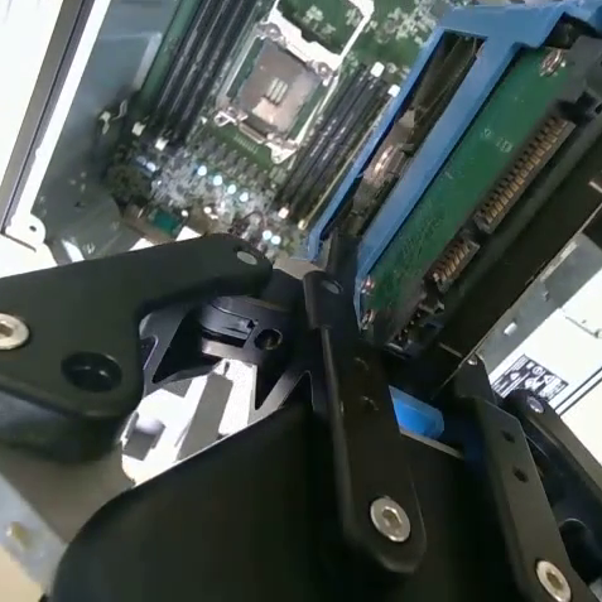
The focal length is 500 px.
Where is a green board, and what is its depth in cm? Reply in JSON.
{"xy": [519, 102], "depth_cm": 10.4}
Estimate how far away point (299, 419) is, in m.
0.085
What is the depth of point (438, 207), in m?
0.118
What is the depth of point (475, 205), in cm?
10.5
